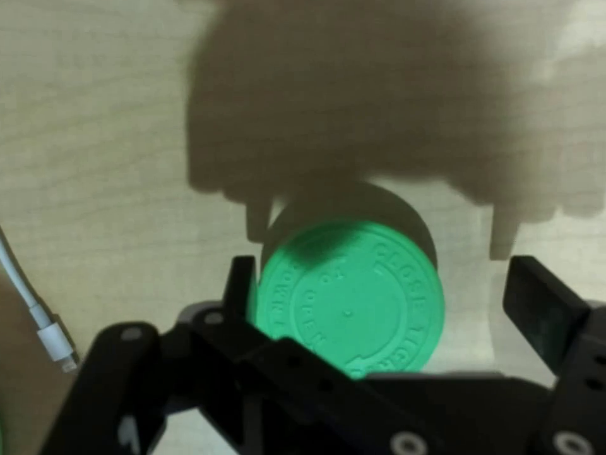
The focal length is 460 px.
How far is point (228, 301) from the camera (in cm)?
12.5
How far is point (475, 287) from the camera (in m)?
0.19
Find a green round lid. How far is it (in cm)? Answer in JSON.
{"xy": [351, 291], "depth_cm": 16.9}
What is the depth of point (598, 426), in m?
0.07
